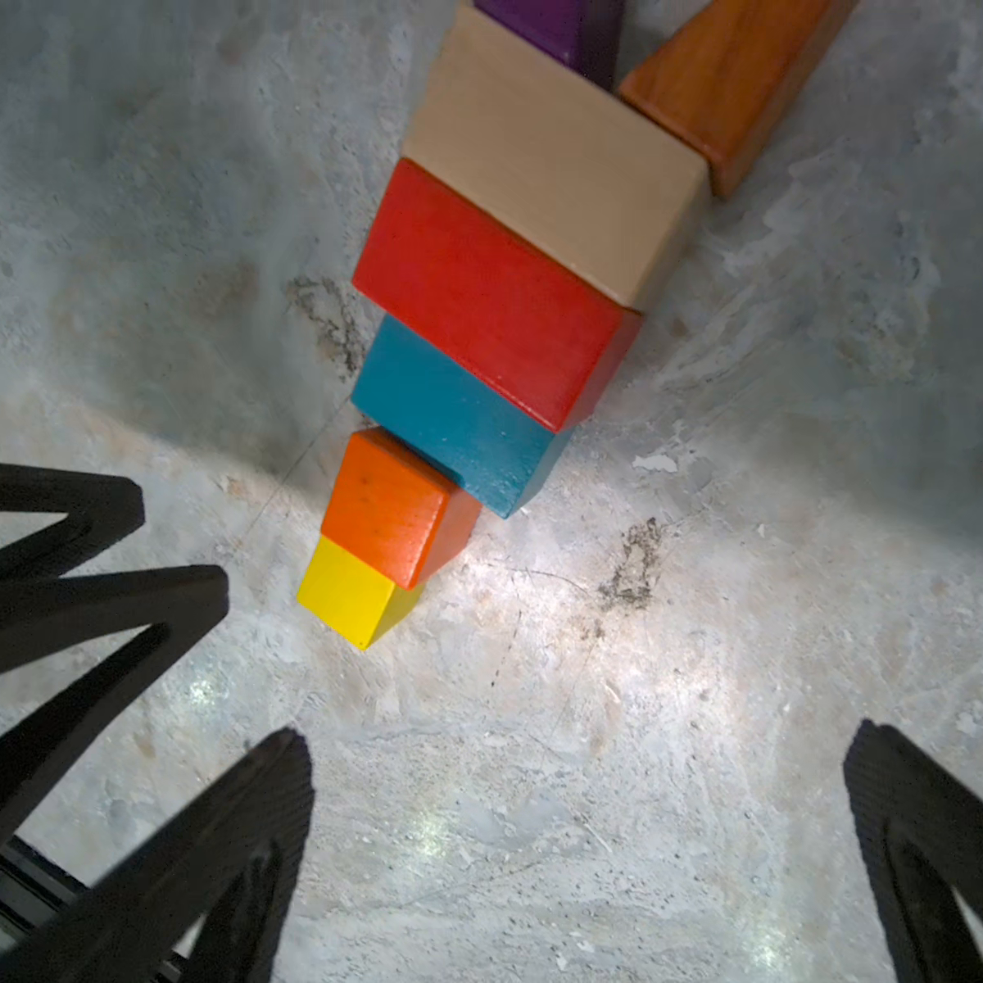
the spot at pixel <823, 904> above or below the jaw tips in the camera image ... below
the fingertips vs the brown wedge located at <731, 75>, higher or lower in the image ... lower
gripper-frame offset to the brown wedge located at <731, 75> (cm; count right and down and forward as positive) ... (+2.9, -10.6, +6.4)
